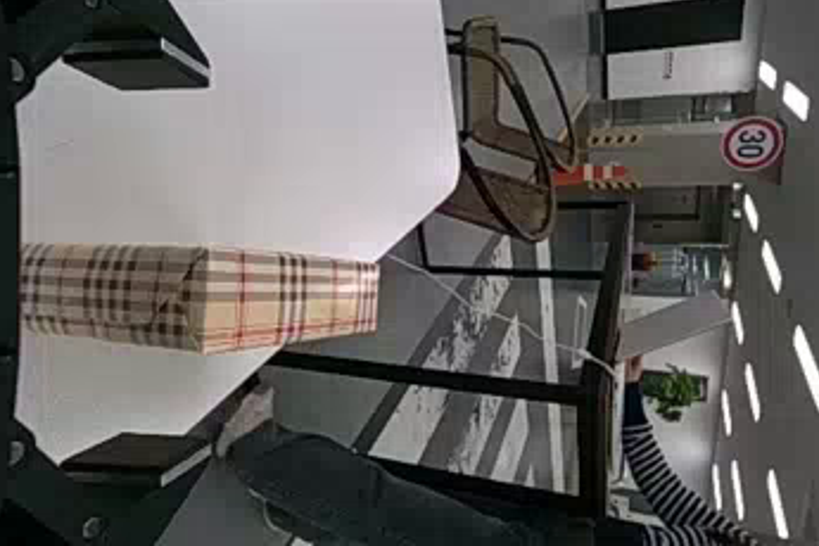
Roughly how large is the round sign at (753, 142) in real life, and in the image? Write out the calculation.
Real size ≈ 42.8 cm
Edges: (753, 117), (753, 169)
Size in pixels = 169 − 117 = 52 px
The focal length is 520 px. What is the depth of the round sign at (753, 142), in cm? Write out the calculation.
Depth = focal length × real size ÷ size in pixels = 520 × 42.8 ÷ 52 = 428.0 cm
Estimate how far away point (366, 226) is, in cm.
43.7
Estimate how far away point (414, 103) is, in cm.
51.2
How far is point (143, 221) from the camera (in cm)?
24.9
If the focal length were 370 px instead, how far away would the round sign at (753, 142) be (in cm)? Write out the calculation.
Depth = focal length × real size ÷ size in pixels = 370 × 42.8 ÷ 52 = 304.5 cm
